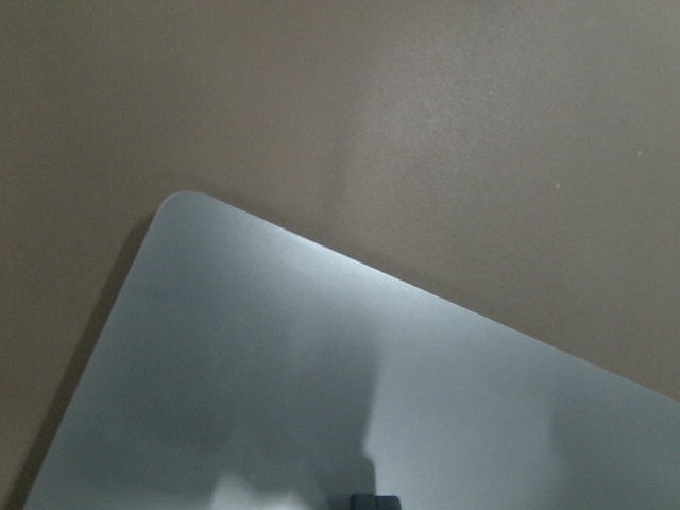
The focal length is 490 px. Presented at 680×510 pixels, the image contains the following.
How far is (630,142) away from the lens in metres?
0.230

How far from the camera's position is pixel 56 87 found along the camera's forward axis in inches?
6.10

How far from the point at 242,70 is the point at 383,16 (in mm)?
62

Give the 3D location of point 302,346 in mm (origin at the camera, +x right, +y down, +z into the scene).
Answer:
(-13, 30, 167)

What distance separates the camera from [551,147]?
0.706ft

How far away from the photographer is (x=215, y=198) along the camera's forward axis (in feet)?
0.552

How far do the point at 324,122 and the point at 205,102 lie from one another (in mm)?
43

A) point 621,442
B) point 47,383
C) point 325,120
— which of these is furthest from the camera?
point 621,442

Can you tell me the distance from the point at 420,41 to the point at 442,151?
45mm

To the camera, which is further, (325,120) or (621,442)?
(621,442)

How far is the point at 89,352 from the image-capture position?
15.1cm

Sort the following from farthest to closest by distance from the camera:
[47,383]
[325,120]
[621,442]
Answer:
[621,442] > [325,120] > [47,383]

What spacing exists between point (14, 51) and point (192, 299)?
0.309 feet

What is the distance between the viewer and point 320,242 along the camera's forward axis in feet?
0.587

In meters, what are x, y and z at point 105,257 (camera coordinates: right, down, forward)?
(-0.074, 0.000, 0.156)

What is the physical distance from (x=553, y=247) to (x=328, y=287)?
0.343ft

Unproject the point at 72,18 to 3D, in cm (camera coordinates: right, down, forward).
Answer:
(-8.6, -7.7, 15.8)

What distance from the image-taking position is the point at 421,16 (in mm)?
199

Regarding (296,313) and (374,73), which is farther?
(374,73)

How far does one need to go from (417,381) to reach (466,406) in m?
0.023

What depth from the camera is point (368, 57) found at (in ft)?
0.624

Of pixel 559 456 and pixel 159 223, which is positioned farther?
pixel 559 456

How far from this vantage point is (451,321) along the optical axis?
0.186 m
